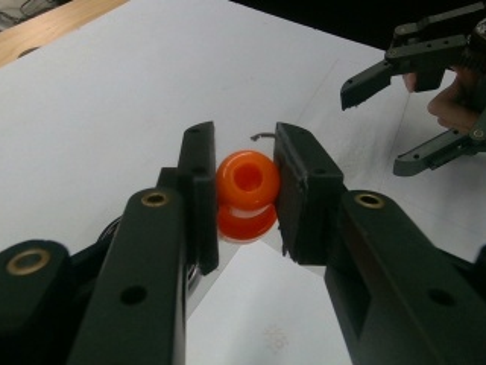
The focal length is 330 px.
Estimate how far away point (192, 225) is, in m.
0.086
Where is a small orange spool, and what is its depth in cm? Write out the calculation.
Pixel: (246, 178)
Opposite edges: (247, 151), (247, 242)
Size in pixels = 242 − 151 = 91 px
Physical size ≈ 3.0 cm
Distance from the camera = focal length × physical size ÷ size in pixels = 330 × 3.0 ÷ 91 = 10.9 cm
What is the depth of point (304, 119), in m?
0.330
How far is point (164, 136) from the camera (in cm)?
29.9
